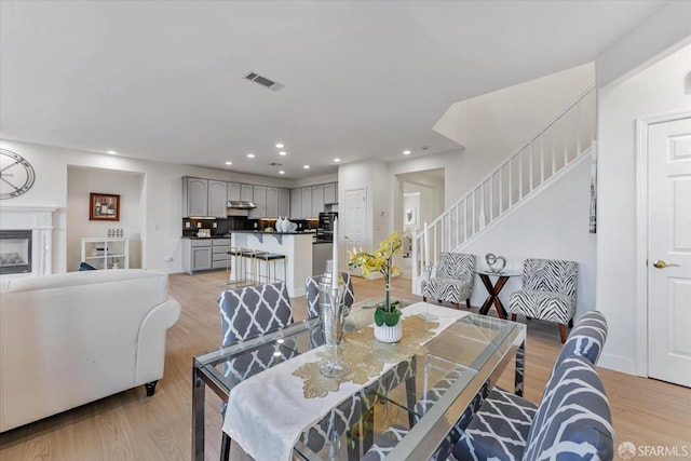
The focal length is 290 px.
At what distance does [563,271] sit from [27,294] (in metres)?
4.40

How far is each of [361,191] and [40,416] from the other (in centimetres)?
570

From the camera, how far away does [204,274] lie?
6773mm

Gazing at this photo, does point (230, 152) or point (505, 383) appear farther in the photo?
point (230, 152)

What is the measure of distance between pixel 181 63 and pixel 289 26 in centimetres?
114

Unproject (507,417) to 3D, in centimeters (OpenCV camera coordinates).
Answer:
(64, 74, 117)

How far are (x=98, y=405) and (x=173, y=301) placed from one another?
760 millimetres

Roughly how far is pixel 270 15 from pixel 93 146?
5317 millimetres

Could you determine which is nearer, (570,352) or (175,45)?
(570,352)

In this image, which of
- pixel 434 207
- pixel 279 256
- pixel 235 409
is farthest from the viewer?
pixel 434 207

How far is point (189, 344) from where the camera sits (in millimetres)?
2855

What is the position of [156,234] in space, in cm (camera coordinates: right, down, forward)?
(-429, 10, 666)

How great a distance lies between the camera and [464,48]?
92.2 inches

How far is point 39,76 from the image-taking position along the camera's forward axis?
2793 mm

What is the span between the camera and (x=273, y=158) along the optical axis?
6246 millimetres

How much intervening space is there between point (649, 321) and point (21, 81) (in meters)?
5.99

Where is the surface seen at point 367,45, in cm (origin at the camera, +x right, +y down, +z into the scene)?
(17, -145, 231)

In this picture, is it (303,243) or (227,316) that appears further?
(303,243)

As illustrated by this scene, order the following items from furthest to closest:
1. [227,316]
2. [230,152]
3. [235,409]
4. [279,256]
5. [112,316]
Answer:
1. [230,152]
2. [279,256]
3. [112,316]
4. [227,316]
5. [235,409]

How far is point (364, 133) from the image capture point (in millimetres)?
4598

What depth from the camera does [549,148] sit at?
4609 millimetres

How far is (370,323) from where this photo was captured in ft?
5.40

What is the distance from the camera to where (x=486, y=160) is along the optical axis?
5.40 m
